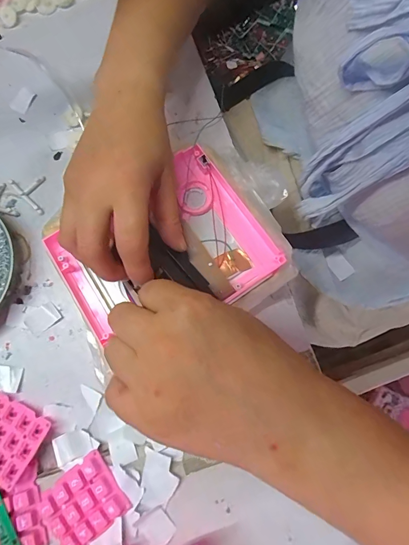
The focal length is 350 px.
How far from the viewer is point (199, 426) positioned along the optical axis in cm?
18.0

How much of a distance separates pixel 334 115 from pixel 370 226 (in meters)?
0.094

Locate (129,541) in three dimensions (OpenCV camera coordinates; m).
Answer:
(-0.058, 0.200, 0.290)

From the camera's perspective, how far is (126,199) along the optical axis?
0.213 m

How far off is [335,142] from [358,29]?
0.073 metres

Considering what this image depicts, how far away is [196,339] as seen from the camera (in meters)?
0.178

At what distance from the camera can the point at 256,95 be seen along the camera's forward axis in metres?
0.428

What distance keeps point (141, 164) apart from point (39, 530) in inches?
11.26

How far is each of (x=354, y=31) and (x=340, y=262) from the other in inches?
9.57

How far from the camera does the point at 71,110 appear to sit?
341 mm

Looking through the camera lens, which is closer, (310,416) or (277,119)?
(310,416)

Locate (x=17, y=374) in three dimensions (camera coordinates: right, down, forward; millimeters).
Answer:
(-167, 88, 313)

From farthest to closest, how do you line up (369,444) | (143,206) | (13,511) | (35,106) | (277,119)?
(277,119) → (35,106) → (13,511) → (143,206) → (369,444)

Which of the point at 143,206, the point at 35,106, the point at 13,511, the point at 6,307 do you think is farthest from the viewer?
the point at 35,106

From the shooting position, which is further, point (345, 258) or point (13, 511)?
point (345, 258)

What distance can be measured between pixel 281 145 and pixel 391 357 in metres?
0.486

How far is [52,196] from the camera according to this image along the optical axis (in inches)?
13.22

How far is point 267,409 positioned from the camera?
177 millimetres

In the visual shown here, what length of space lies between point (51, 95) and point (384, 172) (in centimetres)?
33.6

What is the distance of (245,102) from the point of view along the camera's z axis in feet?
1.410

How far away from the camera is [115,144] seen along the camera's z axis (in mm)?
221

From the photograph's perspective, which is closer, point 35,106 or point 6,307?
point 6,307

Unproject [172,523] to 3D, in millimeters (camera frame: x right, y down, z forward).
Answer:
(-26, 189, 295)
